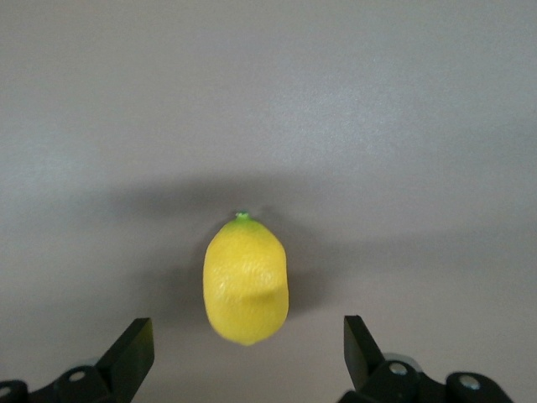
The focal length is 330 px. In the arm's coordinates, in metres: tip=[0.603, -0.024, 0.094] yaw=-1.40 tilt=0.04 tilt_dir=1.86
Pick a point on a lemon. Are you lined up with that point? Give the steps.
Lemon: at (245, 266)
Going straight down, the gripper lands at: (255, 290)
Gap right in the picture ≈ -0.006 m
Gap up in the picture ≈ 0.015 m
Picture right, in the arm's axes = (cos(yaw), sin(yaw)) = (cos(-1.40), sin(-1.40)) = (0.170, -0.985)
Picture up, in the arm's axes = (-sin(yaw), cos(yaw)) = (0.985, 0.170)
Move = gap right * picture right + gap up * picture up = -0.006 * (0.170, -0.985) + 0.015 * (0.985, 0.170) = (0.014, 0.008) m
Target = tip + move = (0.603, -0.024) + (0.014, 0.008) = (0.617, -0.016) m
Length of the move = sqrt(0.014^2 + 0.008^2) = 0.016 m
Lined up (within 0.02 m)? 0.016 < 0.02, so yes
